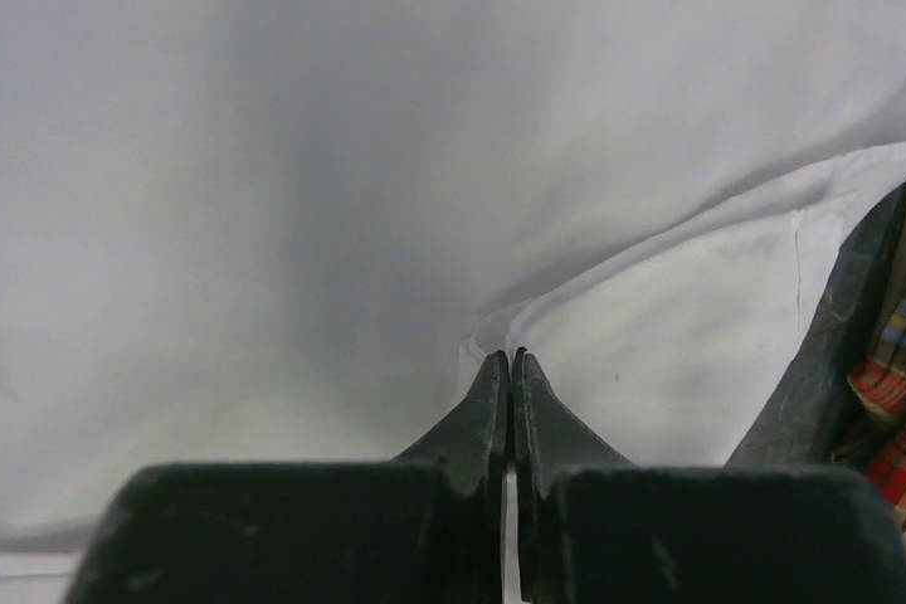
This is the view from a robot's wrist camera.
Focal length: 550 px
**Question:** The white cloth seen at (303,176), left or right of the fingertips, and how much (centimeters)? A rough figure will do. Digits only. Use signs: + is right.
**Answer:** -5

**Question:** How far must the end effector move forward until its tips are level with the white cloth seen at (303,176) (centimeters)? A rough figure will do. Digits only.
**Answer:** 2

